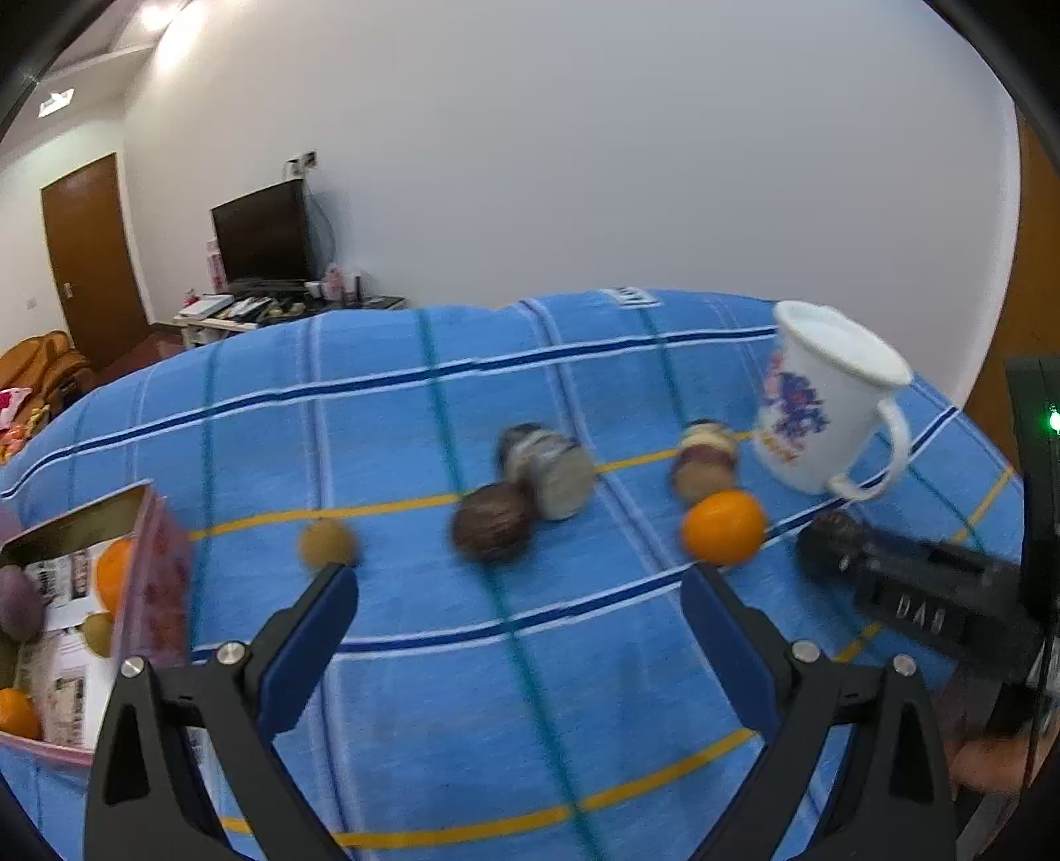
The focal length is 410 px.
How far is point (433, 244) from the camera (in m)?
1.212
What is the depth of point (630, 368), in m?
0.253
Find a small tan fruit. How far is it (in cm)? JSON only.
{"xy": [325, 543], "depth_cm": 16.3}
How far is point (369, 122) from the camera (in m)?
0.982
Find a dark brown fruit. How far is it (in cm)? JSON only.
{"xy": [492, 530], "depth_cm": 16.6}
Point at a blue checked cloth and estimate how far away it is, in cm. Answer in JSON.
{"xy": [530, 695], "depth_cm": 13.0}
